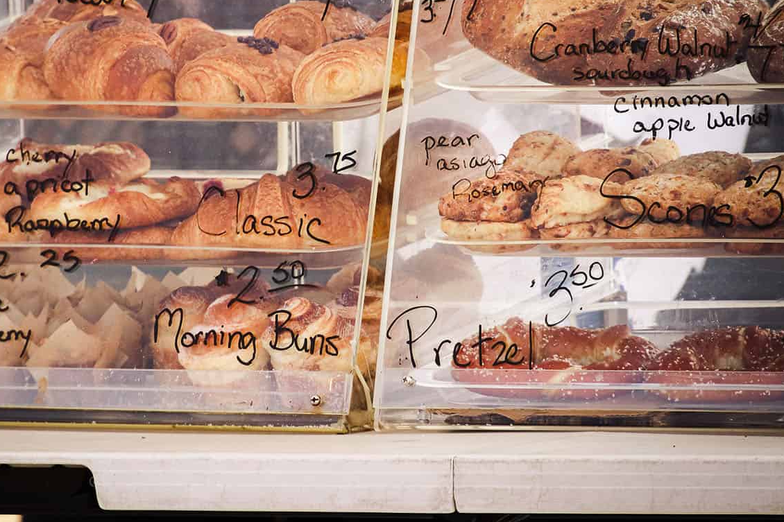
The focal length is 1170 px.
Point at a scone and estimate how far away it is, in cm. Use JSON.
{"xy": [666, 195], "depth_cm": 91.9}
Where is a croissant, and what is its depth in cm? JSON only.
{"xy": [280, 213], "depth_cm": 93.8}
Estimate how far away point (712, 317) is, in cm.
92.3
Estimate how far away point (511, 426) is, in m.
0.918
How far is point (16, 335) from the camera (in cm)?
94.8
